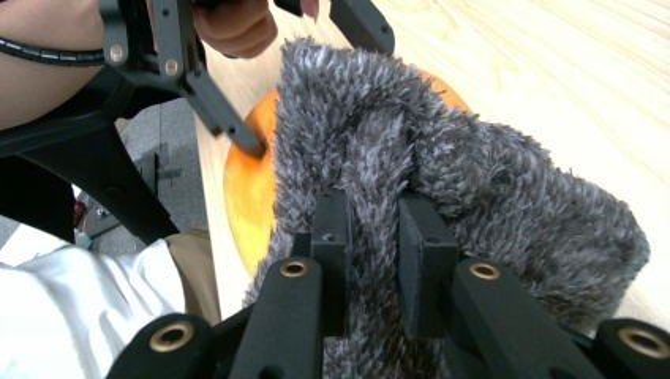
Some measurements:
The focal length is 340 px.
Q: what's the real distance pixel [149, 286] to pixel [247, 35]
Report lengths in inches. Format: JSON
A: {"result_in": 9.6}
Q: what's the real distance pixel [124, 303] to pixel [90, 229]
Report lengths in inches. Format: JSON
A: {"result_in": 48.3}
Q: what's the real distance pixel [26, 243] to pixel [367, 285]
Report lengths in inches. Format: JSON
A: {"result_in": 66.3}
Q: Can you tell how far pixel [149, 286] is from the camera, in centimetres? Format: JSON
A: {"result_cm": 32.0}
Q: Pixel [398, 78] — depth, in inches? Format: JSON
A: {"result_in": 3.4}
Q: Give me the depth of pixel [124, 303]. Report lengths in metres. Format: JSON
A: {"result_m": 0.299}
